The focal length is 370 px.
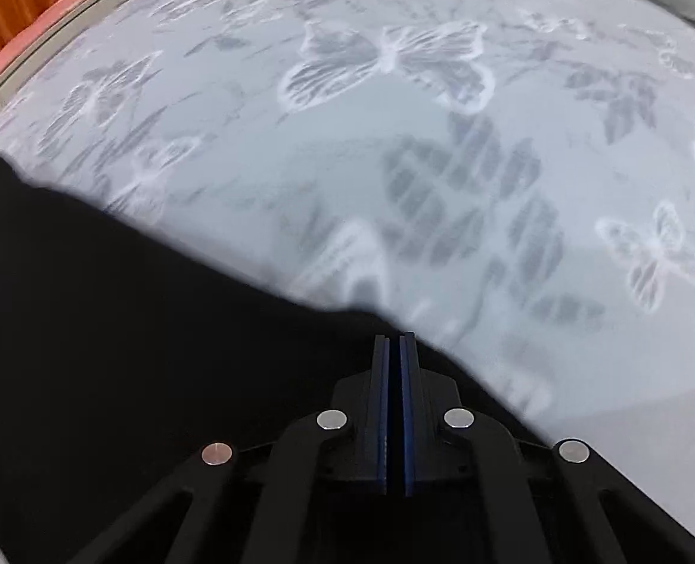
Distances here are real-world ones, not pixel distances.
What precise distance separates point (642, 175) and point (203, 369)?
0.802ft

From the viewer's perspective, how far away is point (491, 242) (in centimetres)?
15.1

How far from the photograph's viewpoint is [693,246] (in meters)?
0.134

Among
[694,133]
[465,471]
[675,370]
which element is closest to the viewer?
[465,471]

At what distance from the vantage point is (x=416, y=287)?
5.79 inches

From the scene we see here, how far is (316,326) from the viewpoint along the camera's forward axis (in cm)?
13.7

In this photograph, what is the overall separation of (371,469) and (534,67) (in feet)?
0.877

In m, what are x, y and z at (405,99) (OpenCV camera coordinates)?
(0.032, -0.107, 0.198)

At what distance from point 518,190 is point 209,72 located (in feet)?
0.781

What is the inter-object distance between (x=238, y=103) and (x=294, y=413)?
7.52 inches

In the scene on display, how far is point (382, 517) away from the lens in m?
0.102

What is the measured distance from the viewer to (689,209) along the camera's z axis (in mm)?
143

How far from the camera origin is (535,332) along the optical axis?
132 millimetres

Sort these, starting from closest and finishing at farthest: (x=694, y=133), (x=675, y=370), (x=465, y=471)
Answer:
(x=465, y=471) → (x=675, y=370) → (x=694, y=133)

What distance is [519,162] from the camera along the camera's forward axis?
6.65 inches

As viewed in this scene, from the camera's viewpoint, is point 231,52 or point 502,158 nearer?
point 502,158

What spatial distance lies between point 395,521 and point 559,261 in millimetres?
124

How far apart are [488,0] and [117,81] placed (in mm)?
369

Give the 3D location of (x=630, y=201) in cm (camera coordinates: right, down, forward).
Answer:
(14.9, -4.1, 15.1)

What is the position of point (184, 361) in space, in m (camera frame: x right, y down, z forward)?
(-0.065, 0.032, 0.135)

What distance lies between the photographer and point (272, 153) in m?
0.189

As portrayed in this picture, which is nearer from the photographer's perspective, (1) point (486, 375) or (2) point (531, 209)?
(1) point (486, 375)
